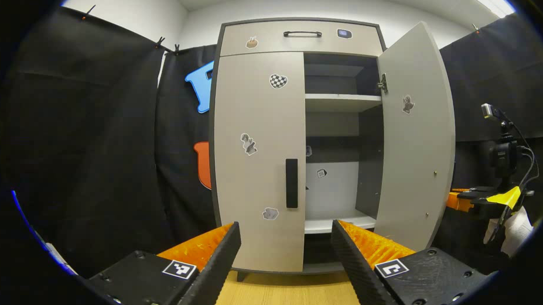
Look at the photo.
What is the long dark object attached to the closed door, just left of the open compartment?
It is a door handle.
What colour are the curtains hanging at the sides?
The curtains are black.
How far is the dark vertical handle located at (292, 182) from me, looking through this camera?
around 451 mm
Guess how far the surface at (255, 191) is from the lens.
around 488 mm
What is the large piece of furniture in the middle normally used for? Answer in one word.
Storage
what's the real distance the drawer located at (297, 38) to the surface at (255, 191)
around 508 mm
Distance of the double-door shoe cabinet located at (297, 146) from the lens?
around 464 mm
